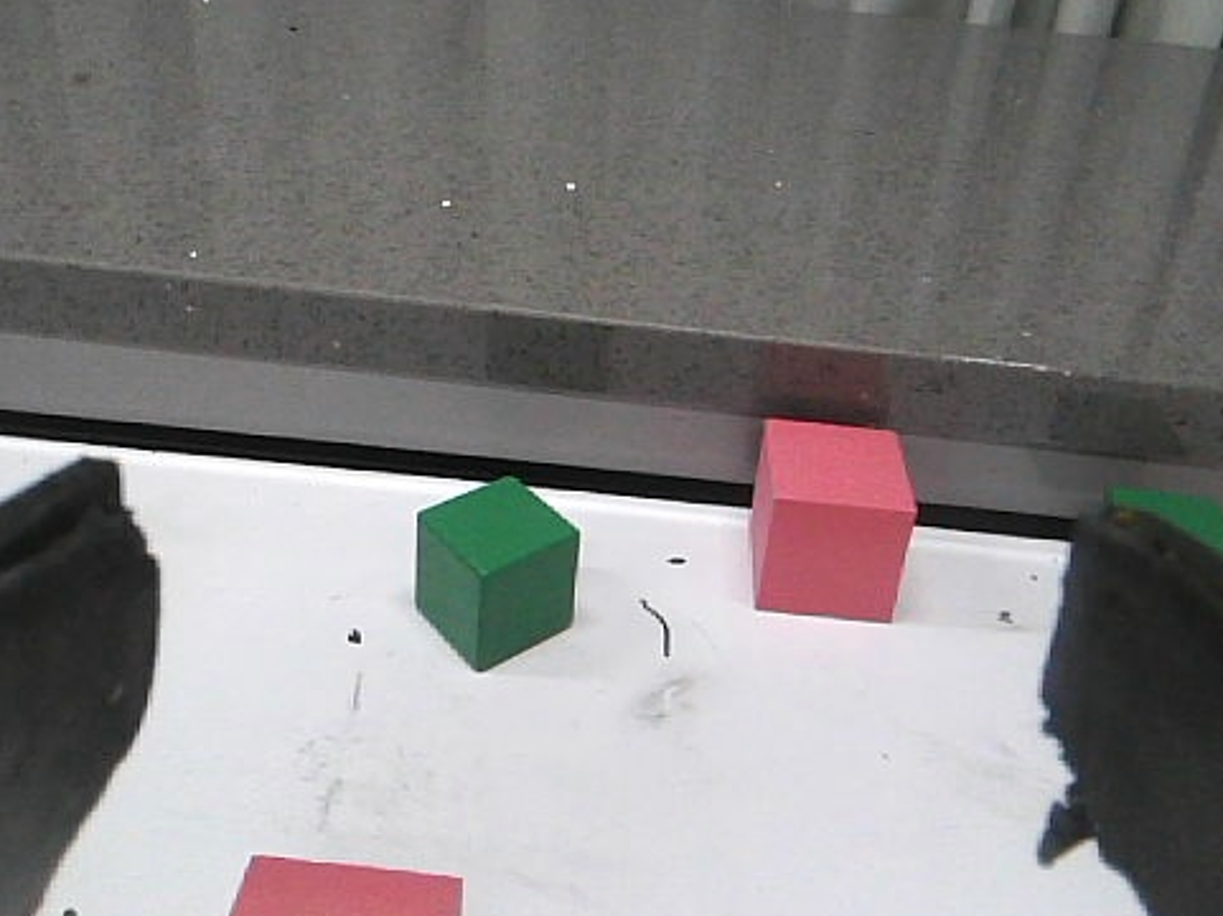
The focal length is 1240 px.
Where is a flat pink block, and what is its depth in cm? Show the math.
Location: (339, 909)
Edges: (232, 904), (464, 904)
Size in pixels = 464 - 232 = 232 px
Real size ~ 6.0 cm
Distance = focal length * real size / size in pixels = 1240 * 6.0 / 232 = 32.1 cm
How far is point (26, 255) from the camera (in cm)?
56.8
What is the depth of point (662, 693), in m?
0.492
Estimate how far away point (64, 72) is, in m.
0.782
